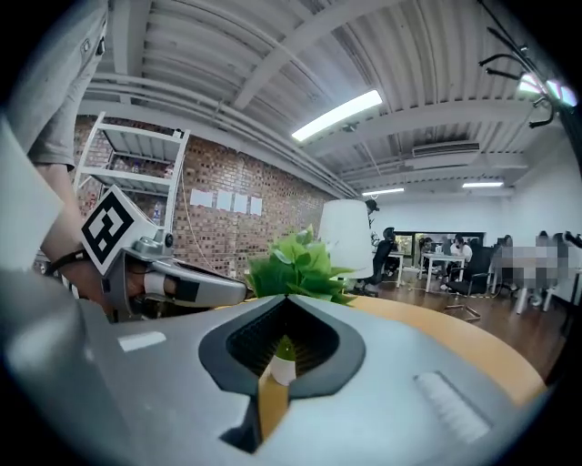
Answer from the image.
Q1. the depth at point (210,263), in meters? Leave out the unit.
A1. 1.789

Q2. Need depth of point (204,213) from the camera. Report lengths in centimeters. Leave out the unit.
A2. 172.7

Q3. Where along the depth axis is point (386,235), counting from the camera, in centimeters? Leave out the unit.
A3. 172.1

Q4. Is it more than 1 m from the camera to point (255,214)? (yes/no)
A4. Yes

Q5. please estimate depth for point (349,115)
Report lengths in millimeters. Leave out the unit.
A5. 1175

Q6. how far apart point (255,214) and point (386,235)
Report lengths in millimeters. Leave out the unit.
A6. 2029

